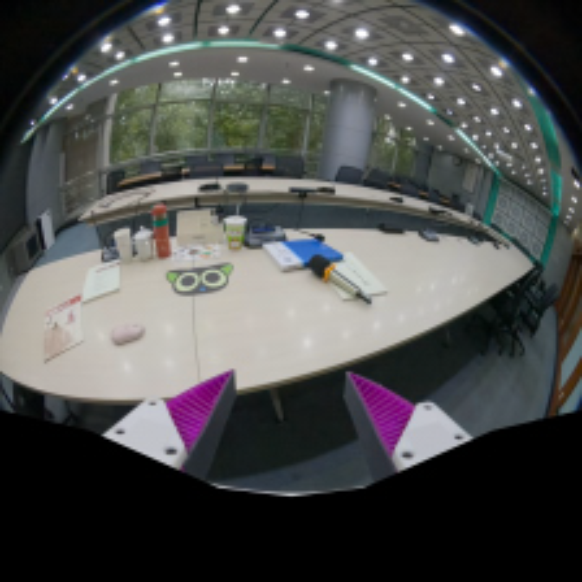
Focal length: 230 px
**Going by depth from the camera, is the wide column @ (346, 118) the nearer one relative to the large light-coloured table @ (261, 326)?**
no

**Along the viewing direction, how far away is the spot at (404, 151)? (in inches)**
The camera is 242.7 inches from the spot at (404, 151).

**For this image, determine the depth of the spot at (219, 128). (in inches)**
It's 162.1 inches away.

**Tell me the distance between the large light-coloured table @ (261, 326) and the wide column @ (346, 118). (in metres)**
4.507 metres

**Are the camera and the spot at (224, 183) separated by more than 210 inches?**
no

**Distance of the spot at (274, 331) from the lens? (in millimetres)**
599 millimetres from the camera.

